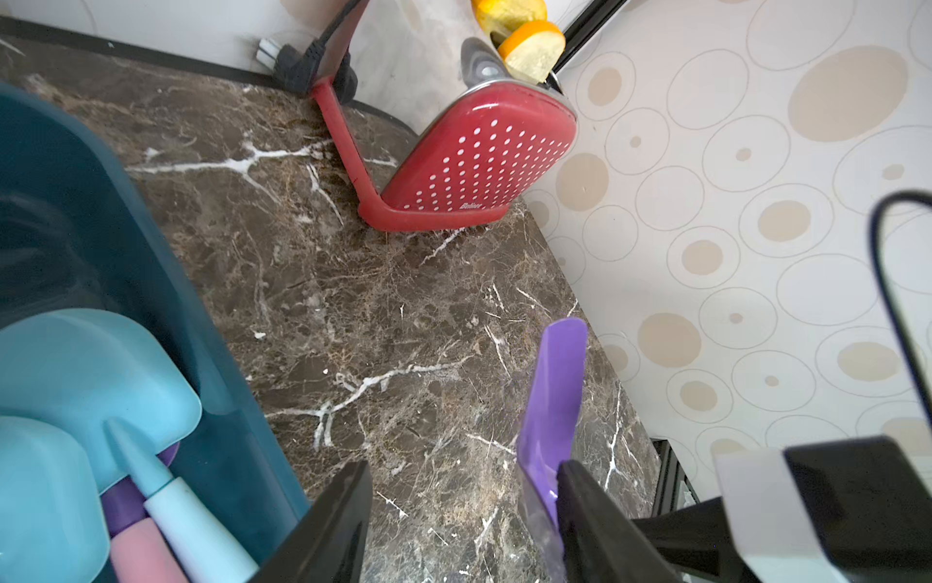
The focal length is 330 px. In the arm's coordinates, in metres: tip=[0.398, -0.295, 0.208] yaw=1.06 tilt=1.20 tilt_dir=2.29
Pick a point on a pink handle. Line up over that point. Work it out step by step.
Pink handle: at (143, 561)
Spot straight below the gripper: (276, 507)
Error right in the image ~ -0.059 m
Error up in the image ~ -0.024 m
Image right, in the arm's axes = (cos(yaw), sin(yaw)) = (cos(1.06), sin(1.06)) = (0.489, 0.872)
Image up, in the arm's axes = (-sin(yaw), cos(yaw)) = (-0.872, 0.489)
Move = error right * image right + error up * image up = -0.059 * (0.489, 0.872) + (-0.024) * (-0.872, 0.489) = (-0.008, -0.063) m
Goal = tip + move = (0.398, -0.295) + (-0.008, -0.063) = (0.390, -0.358) m
Distance to move = sqrt((-0.008)**2 + (-0.063)**2) = 0.064 m
Lined up to begin with (within 0.02 m)? 0.064 >= 0.02, so no
